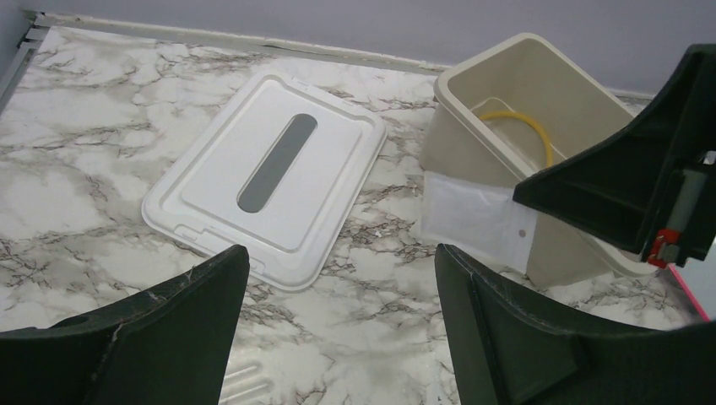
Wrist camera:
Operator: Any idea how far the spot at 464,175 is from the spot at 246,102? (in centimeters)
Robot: 31.2cm
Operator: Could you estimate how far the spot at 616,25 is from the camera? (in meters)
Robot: 0.616m
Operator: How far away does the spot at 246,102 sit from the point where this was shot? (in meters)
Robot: 0.509m
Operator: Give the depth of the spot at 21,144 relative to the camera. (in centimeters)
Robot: 42.6cm
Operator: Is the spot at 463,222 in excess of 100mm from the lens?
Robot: Yep
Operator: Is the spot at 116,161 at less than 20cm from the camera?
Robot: Nope
